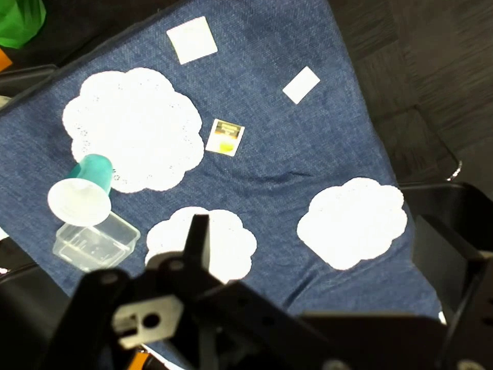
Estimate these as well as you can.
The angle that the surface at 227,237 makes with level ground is 0 deg.
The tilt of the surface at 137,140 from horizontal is 1 deg.
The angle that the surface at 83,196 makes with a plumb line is 86 deg.
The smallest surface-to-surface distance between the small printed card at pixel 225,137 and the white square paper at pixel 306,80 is 3.9 in.
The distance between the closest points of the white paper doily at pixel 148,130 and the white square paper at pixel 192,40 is 1.5 in.
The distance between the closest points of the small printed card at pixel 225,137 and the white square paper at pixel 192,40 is 4.5 in.
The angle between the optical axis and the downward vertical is 33 deg.
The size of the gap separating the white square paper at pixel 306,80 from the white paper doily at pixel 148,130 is 6.2 in.
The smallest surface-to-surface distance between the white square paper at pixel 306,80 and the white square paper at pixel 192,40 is 5.4 in.
